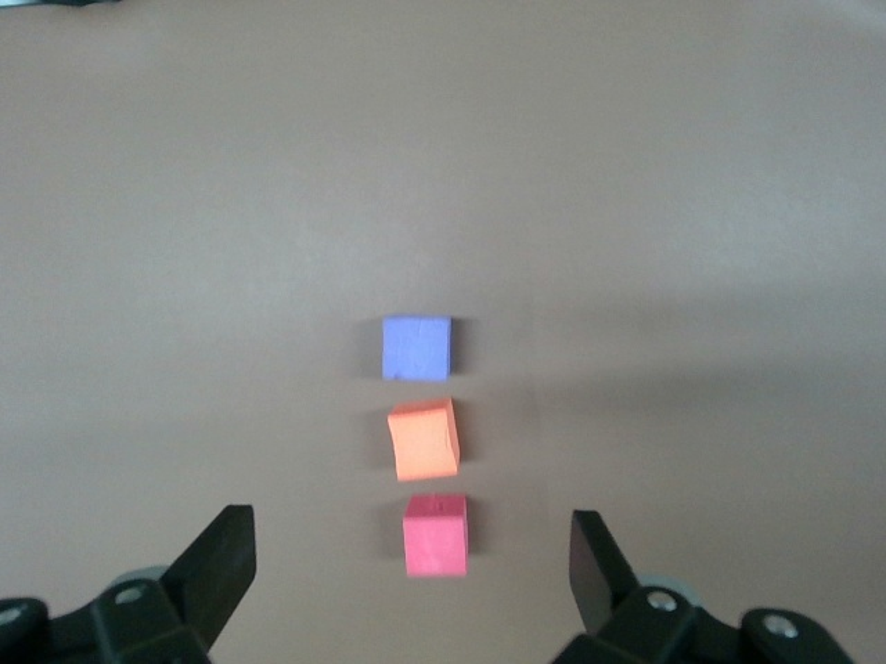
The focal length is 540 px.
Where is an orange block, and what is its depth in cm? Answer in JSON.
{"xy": [424, 440], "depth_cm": 51.7}
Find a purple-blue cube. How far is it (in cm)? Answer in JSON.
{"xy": [416, 349], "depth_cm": 51.0}
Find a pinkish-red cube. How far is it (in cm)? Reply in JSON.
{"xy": [435, 533], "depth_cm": 52.5}
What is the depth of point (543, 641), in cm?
59.0
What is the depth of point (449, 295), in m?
0.563
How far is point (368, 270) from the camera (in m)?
0.566
